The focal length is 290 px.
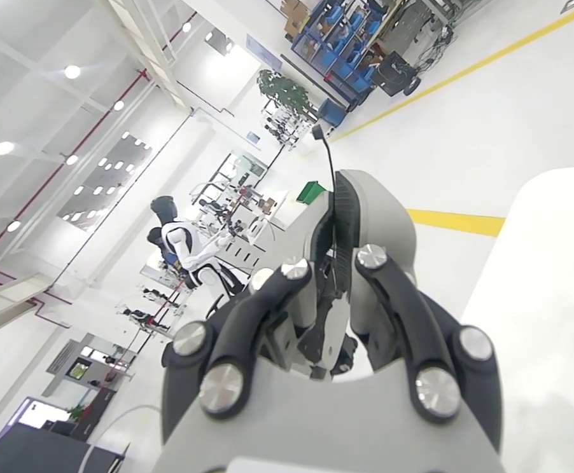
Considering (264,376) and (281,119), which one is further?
(281,119)

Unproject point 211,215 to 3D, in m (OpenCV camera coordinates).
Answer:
(-1.549, -0.518, 6.435)

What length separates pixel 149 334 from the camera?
21.502ft

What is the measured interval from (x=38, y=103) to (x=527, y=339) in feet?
22.117

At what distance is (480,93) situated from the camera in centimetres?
175.4

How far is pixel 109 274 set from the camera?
7.037 meters

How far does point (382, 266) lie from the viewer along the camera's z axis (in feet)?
0.264

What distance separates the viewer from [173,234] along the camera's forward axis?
2650 millimetres

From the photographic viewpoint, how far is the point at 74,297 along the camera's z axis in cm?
709.3

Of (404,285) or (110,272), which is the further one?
(110,272)

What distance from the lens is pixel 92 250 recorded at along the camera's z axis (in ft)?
22.916

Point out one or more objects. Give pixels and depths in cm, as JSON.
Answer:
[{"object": "workbench", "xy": [247, 253], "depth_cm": 349.6}]

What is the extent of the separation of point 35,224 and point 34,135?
6.510 ft

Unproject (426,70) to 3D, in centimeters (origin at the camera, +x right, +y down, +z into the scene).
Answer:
(168.2, -201.6, 292.3)

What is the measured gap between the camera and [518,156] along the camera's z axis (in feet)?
4.057

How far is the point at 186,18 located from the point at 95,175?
400.0 centimetres

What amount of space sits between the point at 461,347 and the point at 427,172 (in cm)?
211.3

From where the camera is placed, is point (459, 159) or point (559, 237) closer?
point (559, 237)
